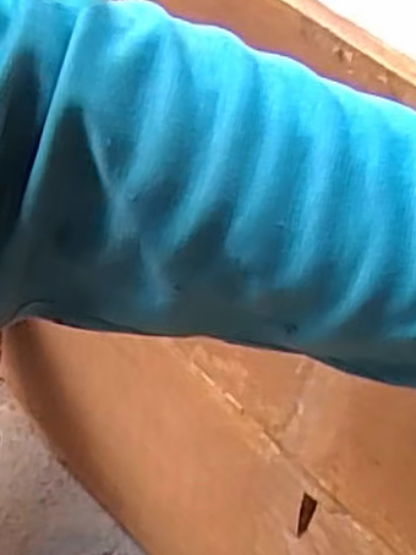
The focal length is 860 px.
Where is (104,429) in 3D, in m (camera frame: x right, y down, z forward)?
(-0.082, 0.123, 0.698)

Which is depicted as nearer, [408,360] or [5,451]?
[408,360]

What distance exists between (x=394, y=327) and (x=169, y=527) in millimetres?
477

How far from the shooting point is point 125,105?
0.227 m

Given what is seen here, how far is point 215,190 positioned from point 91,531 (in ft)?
1.908

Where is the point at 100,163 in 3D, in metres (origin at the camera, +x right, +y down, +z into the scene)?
(-0.027, -0.029, 0.231)

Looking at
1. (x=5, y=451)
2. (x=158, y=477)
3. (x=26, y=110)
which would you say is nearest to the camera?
(x=26, y=110)

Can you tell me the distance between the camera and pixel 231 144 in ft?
0.763

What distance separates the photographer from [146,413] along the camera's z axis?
0.627 m

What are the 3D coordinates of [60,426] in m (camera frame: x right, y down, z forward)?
(-0.128, 0.131, 0.765)

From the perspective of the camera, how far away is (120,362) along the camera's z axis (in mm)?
626

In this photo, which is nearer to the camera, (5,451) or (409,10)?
(409,10)

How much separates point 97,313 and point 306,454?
0.232 m

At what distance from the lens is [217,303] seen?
0.268 m

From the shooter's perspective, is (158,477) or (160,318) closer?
(160,318)

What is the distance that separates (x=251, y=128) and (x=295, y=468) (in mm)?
313

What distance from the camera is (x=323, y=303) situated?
0.806 ft

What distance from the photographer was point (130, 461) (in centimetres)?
68.3

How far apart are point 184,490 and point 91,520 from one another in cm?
16.4

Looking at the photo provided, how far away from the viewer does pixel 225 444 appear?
55.1 centimetres

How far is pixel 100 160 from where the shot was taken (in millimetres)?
230

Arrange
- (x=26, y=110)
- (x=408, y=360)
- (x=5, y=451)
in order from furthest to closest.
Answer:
(x=5, y=451)
(x=408, y=360)
(x=26, y=110)

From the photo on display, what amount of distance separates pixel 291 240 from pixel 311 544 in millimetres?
336
